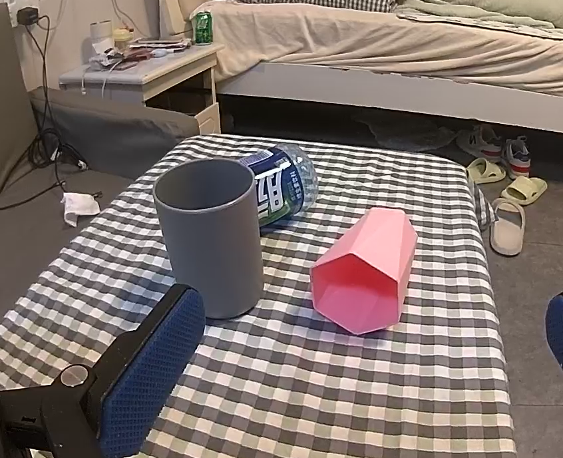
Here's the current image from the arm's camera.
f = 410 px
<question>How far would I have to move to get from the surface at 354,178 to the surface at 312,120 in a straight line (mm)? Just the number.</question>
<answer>1460</answer>
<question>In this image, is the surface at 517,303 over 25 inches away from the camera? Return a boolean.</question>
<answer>True</answer>
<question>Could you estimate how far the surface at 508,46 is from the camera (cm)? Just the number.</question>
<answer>113.0</answer>
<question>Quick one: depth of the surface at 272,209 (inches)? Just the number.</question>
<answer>14.5</answer>
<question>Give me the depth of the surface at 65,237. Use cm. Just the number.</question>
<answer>73.4</answer>
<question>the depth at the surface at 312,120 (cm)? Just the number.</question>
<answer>186.4</answer>
